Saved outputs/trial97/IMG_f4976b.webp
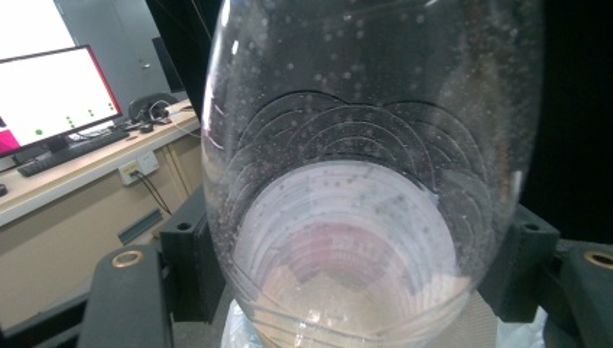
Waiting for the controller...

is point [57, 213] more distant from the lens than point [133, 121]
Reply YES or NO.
NO
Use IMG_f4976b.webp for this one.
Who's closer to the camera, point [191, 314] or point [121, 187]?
point [191, 314]
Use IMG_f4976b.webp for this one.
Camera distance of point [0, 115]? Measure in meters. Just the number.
1.28
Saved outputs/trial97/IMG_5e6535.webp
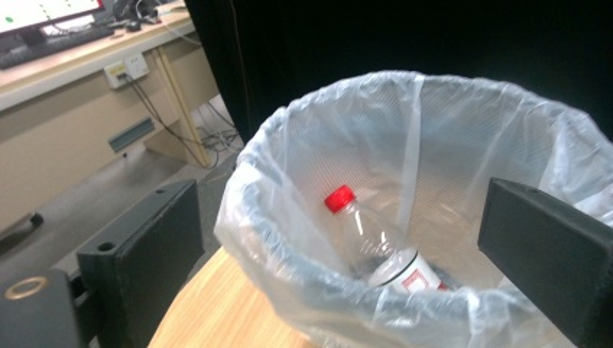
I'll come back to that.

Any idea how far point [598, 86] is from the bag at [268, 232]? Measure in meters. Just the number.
0.73
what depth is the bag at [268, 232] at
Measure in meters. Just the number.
0.17
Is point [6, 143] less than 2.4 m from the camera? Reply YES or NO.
YES
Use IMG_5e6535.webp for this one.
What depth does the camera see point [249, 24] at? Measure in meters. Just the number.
1.28
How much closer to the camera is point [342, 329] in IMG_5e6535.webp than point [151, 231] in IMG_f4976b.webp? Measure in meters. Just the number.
1.34
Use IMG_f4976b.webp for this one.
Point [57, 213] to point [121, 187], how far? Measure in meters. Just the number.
0.25
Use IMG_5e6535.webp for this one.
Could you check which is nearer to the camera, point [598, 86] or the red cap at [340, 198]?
red cap at [340, 198]
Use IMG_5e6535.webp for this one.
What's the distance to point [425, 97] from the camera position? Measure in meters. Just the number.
0.29
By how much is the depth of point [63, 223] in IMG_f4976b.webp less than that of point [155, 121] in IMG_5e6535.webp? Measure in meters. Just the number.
0.27
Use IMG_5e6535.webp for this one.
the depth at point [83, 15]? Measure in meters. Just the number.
1.41
